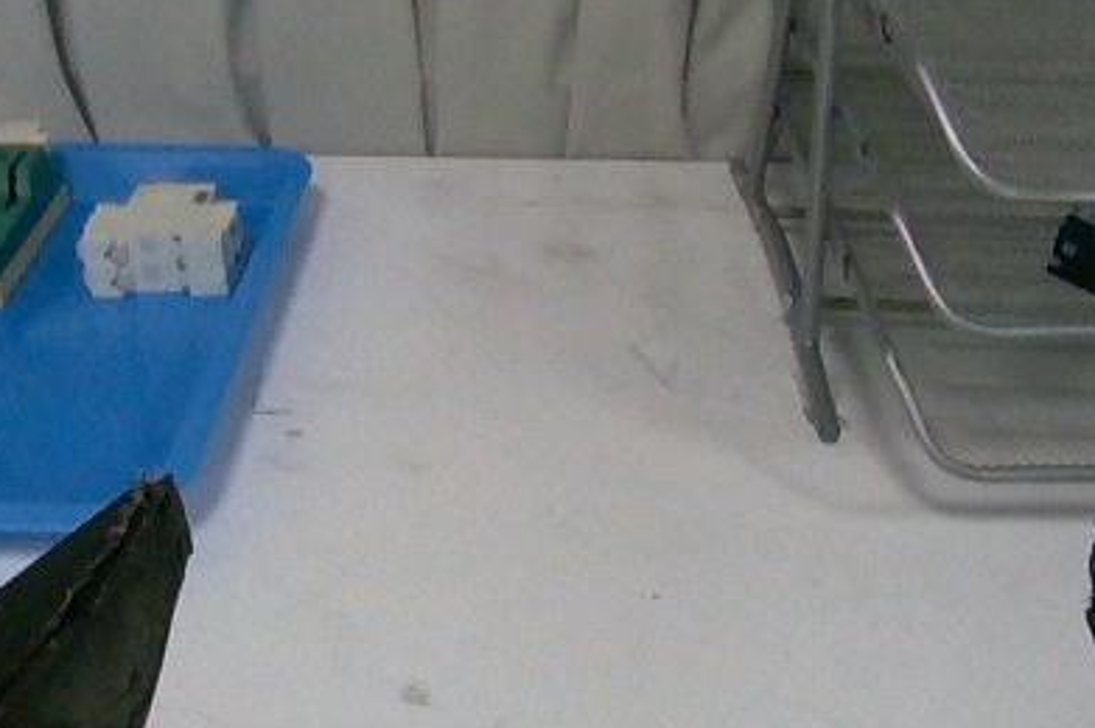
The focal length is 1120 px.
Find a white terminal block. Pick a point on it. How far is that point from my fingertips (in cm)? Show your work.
Where the fingertips would meet: pixel (618, 492), depth ≈ 10.2 cm
White terminal block: pixel (169, 239), depth ≈ 59.1 cm
Forward = object depth − fingertip depth = 59.1 − 10.2 = 48.9 cm
Right of the fingertips ≈ -19.4 cm
Down from the fingertips ≈ -3.1 cm
Straight-line distance = √(forward² + right² + down²) = √(48.9² + (-19.4)² + (-3.1)²) = 52.7 cm
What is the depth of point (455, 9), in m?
0.689
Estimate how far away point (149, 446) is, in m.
0.505
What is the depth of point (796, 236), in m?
0.671
